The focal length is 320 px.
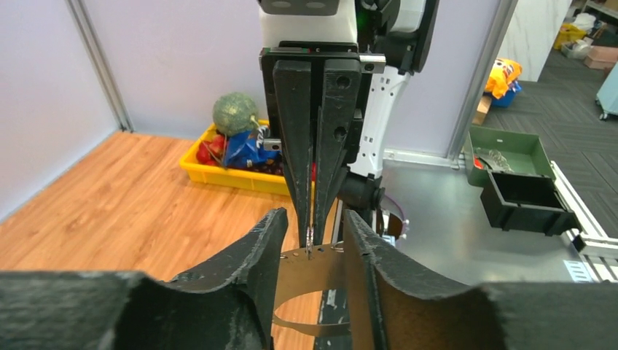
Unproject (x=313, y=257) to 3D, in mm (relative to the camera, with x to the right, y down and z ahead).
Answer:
(-1, 51, 200)

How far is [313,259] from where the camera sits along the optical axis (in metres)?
0.201

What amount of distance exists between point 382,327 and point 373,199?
0.533 meters

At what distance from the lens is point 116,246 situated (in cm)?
62.8

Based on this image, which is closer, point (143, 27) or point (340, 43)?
point (340, 43)

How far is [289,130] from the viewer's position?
0.199 meters

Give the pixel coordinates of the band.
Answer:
(307,273)

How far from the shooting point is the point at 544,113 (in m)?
2.805

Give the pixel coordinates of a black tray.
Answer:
[525,200]

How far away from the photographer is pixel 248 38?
78.7 centimetres

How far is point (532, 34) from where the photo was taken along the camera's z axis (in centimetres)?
308.3

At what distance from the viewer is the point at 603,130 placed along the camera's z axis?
8.506ft

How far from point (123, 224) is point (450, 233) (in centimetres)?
70.5

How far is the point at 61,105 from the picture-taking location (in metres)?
0.796

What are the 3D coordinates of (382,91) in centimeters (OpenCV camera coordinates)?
(11.6, -14.6, 53.4)

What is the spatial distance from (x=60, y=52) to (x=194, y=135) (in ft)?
1.253

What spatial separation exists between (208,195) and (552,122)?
304.4 cm

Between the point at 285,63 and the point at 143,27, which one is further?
the point at 143,27

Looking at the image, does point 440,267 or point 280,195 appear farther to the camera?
point 280,195
